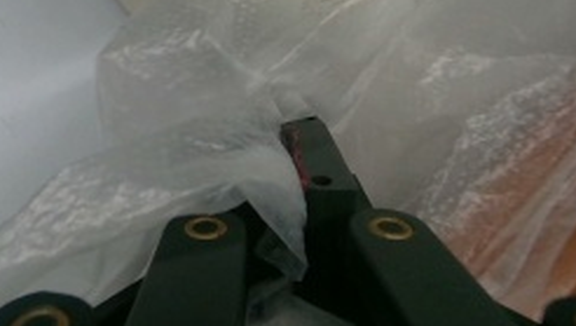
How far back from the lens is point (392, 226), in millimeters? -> Roughly 78mm.
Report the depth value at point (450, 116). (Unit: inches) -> Roughly 5.3in.
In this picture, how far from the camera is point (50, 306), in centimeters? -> 6.0cm.
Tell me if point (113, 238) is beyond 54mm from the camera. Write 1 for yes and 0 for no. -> 1
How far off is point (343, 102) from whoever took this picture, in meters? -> It's 0.132m away.
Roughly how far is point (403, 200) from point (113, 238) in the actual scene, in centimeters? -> About 6.5cm, straight-line.
